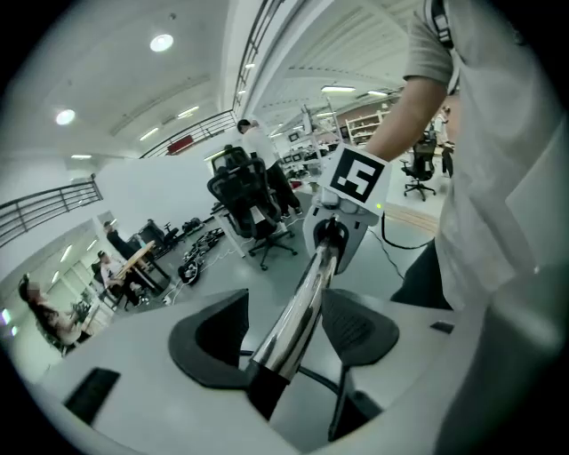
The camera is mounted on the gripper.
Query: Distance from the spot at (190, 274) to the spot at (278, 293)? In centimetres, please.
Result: Approx. 146.6 cm
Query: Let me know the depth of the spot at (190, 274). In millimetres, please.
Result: Approx. 1710 mm
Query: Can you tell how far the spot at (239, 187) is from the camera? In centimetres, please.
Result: Approx. 110.0 cm
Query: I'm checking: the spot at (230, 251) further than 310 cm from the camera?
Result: No
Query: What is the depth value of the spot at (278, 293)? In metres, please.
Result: Approx. 1.145 m
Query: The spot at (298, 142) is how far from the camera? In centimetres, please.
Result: Approx. 244.0 cm
